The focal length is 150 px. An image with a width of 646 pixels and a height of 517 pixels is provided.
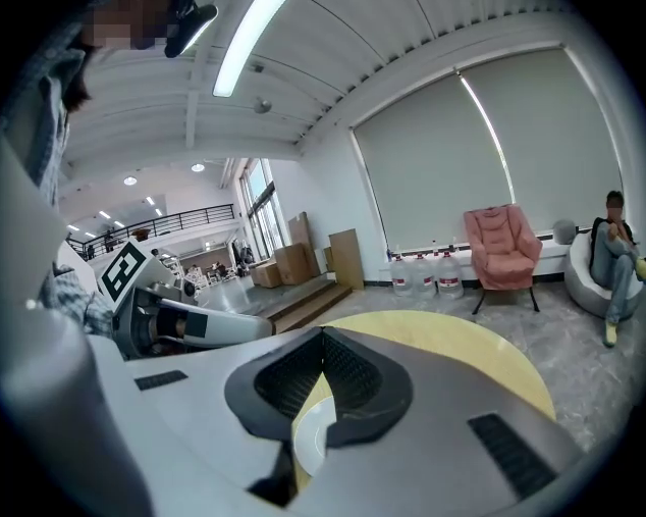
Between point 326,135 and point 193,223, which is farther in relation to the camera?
point 193,223

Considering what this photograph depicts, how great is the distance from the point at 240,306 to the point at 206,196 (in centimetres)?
574.7

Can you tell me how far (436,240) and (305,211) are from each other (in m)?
2.143

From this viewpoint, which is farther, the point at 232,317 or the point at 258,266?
the point at 258,266

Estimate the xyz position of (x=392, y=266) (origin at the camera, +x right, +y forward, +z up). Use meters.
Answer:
(0.865, 1.816, -0.104)

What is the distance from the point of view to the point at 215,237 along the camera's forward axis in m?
5.727

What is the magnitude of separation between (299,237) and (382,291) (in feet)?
5.807

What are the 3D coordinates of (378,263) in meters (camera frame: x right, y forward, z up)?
(0.804, 2.160, -0.076)

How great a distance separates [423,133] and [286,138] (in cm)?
214.9

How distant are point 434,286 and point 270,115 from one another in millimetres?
3029

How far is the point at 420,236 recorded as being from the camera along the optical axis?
1.729 metres

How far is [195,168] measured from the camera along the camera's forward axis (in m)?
4.347

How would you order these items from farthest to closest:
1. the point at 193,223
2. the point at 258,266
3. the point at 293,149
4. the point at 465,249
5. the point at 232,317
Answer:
the point at 193,223 → the point at 258,266 → the point at 293,149 → the point at 465,249 → the point at 232,317

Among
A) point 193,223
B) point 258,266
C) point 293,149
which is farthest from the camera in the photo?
point 193,223

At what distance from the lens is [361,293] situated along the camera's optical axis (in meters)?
2.201

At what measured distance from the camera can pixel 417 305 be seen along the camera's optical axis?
146.2 cm

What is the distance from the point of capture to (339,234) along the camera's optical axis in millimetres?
2494

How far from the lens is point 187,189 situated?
4.722 meters

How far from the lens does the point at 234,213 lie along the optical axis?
236.23 inches

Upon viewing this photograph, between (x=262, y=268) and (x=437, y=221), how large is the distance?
9.513 ft

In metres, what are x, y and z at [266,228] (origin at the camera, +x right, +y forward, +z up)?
(-1.980, 5.162, 1.030)

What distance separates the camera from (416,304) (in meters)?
1.494
